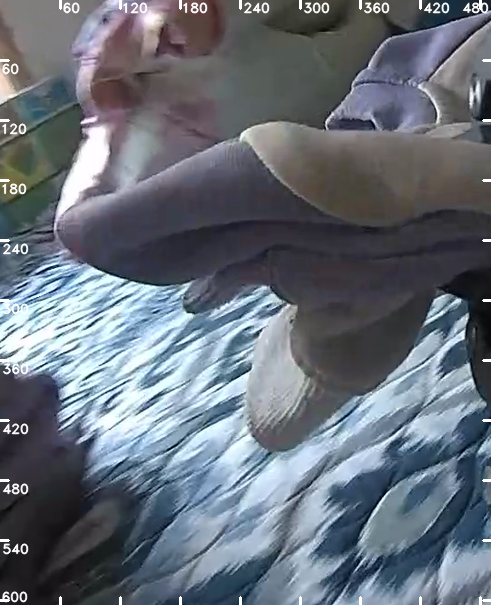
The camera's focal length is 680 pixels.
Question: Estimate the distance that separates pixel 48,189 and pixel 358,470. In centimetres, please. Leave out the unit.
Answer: 169.1

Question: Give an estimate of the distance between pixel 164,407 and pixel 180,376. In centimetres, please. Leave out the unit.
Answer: 4.5

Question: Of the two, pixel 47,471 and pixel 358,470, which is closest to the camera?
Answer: pixel 358,470

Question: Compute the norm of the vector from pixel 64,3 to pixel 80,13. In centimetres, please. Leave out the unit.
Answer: 6.0

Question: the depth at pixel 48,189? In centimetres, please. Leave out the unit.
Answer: 186.5

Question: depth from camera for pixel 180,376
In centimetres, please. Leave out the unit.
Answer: 57.3

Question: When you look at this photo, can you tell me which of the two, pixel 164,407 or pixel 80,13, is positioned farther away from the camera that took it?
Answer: pixel 80,13

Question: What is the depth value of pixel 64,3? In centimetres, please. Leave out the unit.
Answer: 187.7

